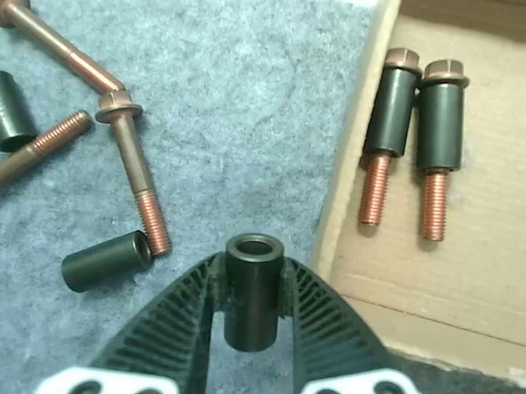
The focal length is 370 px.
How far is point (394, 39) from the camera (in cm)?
17.3
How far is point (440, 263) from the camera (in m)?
0.165
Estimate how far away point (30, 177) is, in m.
0.179
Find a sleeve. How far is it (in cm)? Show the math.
Location: (252, 307)
Edge pixels: (246, 351), (256, 234)
Size in the image = sqrt((256 - 246)^2 + (351 - 234)^2) = 117 px
Physical size: about 3.8 cm
Distance = focal length * physical size / size in the image = 370 * 3.8 / 117 = 12.0 cm
